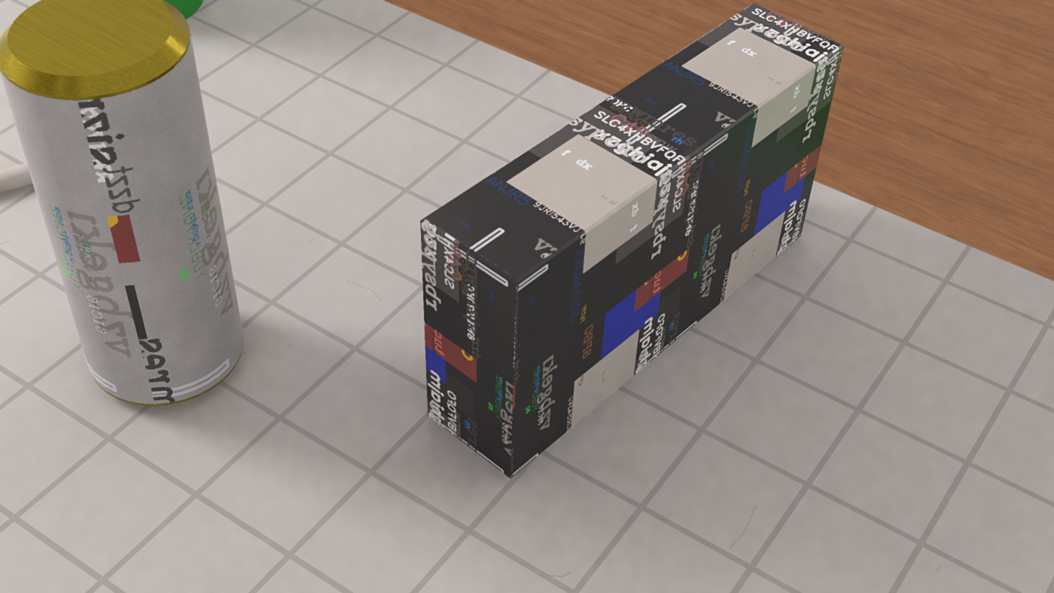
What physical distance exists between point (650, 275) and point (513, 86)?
18.0 cm

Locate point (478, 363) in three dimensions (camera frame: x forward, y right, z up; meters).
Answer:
(0.410, -0.015, -0.021)

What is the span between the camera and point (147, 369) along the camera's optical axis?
17.11 inches

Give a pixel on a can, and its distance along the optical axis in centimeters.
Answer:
(127, 191), 38.4 centimeters

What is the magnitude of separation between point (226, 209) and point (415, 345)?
106 mm

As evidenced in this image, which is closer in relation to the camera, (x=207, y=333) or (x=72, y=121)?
(x=72, y=121)

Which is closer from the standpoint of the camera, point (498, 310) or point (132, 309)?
point (498, 310)

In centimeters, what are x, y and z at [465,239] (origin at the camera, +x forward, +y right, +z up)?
(38.4, -1.8, 1.6)

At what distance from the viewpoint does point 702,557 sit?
415 mm

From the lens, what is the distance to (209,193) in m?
0.411

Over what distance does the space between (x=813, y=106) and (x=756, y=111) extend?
42mm

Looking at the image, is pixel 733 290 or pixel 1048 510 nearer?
pixel 1048 510

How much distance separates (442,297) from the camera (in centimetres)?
40.4

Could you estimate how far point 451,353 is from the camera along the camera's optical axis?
1.372 feet

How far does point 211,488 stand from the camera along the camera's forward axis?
429 millimetres

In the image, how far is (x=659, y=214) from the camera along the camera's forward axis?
0.418m

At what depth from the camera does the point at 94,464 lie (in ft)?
1.425

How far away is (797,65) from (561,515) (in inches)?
6.66
